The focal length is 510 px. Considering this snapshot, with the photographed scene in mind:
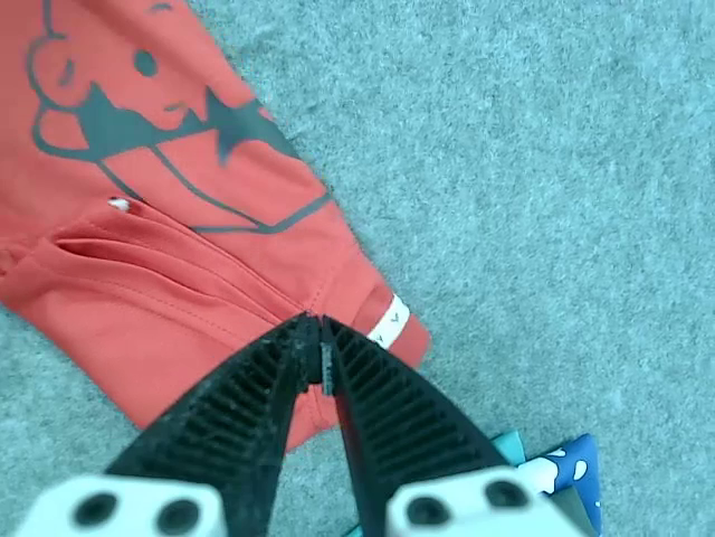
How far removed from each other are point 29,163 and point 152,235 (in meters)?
0.06

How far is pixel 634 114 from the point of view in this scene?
0.28 meters

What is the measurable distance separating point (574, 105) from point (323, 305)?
168 millimetres

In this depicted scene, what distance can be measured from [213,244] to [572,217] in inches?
7.47

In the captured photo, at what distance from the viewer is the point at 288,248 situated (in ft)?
0.76

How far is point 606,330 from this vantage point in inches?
11.74

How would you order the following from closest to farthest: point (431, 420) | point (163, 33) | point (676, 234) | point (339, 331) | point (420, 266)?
1. point (431, 420)
2. point (339, 331)
3. point (163, 33)
4. point (420, 266)
5. point (676, 234)

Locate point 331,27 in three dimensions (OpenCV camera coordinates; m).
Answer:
(-0.009, -0.105, 0.228)

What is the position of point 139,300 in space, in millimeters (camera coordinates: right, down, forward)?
(-91, 17, 219)

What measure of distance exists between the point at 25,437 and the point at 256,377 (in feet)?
0.57

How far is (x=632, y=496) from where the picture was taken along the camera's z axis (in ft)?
1.07

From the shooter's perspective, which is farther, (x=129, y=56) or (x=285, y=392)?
(x=129, y=56)

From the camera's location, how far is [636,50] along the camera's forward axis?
0.27m

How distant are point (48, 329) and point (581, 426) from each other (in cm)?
29.0

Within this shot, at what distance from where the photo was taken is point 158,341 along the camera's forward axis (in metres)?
0.22

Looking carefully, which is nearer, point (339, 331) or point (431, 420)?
point (431, 420)

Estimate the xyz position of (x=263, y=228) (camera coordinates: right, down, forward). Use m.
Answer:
(-0.040, -0.015, 0.229)

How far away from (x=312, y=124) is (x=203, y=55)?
5.3 centimetres

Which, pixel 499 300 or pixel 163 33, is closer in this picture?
pixel 163 33

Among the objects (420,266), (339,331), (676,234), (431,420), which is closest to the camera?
(431,420)

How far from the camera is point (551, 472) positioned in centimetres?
27.5

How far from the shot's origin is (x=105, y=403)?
22.8 cm

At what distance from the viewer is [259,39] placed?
0.732ft
